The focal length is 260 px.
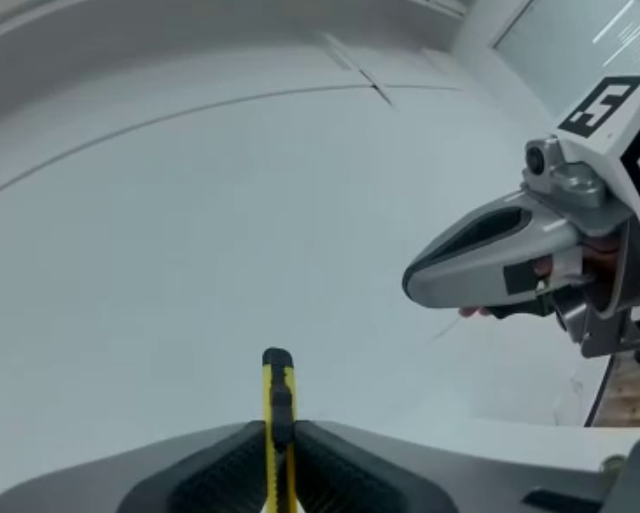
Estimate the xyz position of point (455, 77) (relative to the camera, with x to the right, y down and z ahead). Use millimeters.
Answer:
(998, -1299, 1696)

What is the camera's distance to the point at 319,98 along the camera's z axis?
41.18 inches

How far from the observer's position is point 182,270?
62.0 centimetres

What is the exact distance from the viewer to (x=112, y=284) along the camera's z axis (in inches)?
21.25

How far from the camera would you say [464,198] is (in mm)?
1139

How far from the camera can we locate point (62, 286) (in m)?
0.485

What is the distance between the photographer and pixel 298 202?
817 millimetres

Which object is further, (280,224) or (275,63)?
(275,63)

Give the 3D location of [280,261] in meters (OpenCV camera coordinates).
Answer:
(-0.108, 0.014, 0.726)

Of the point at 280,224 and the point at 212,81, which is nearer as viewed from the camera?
the point at 280,224

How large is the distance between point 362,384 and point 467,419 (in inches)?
17.04

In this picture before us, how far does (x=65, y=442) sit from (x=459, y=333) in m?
1.215

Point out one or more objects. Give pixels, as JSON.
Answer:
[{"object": "knife", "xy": [278, 452]}]

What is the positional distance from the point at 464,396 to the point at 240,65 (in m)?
1.518

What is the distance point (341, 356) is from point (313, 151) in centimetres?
68.8

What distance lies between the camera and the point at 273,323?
65.8 cm

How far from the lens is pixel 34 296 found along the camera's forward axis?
444 millimetres
